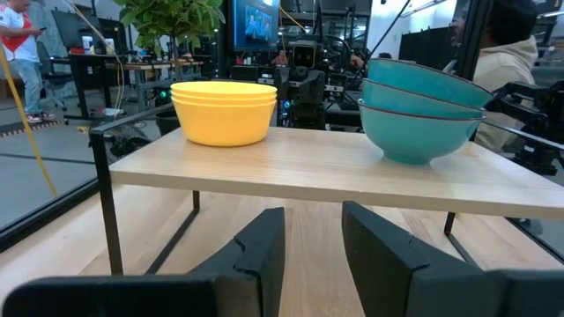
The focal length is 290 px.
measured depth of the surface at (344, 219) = 10.3 centimeters
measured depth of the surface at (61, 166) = 245.3 centimeters
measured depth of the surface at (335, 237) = 41.1 centimeters
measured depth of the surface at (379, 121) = 26.7 centimeters
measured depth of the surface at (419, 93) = 24.0 centimeters
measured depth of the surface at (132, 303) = 3.7 centimeters
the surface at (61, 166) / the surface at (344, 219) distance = 306.2 centimeters
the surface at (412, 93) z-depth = 24.1 centimeters
